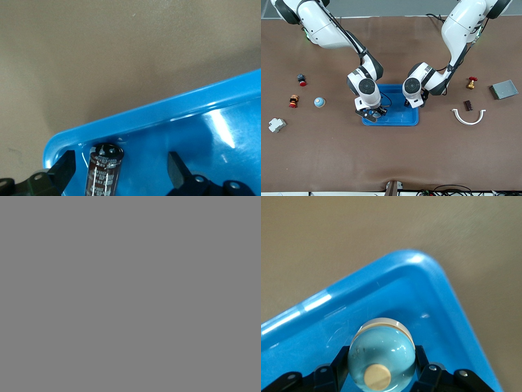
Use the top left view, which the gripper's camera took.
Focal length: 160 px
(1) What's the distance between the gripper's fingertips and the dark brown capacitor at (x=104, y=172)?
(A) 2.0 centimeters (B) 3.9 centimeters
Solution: B
